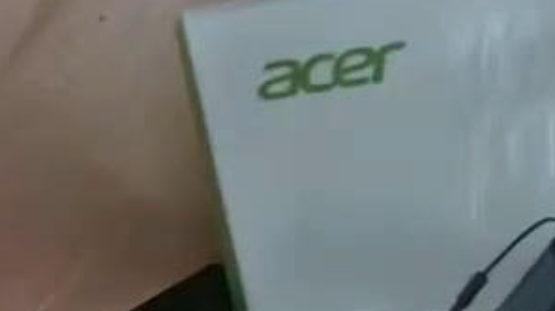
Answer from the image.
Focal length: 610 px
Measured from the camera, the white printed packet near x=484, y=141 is eight centimetres away.
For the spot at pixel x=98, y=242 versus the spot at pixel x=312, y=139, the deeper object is the spot at pixel x=98, y=242.
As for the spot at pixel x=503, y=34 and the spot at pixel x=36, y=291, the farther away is the spot at pixel x=36, y=291.
